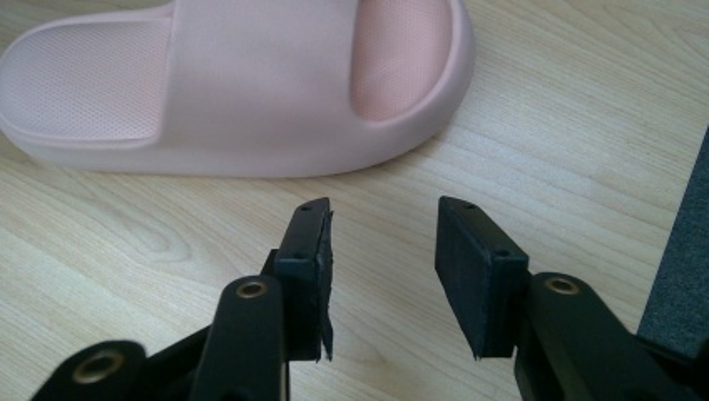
what depth is the point at (x=657, y=261) at
A rough figure will do. Spell it out.
eighteen centimetres
Of the two, the wooden tabletop located at (x=542, y=126) and the point at (x=268, y=91), which one is farther back?
the wooden tabletop located at (x=542, y=126)
Is the point at (x=151, y=338) or is the point at (x=460, y=268) the farther one from the camera?
the point at (x=151, y=338)
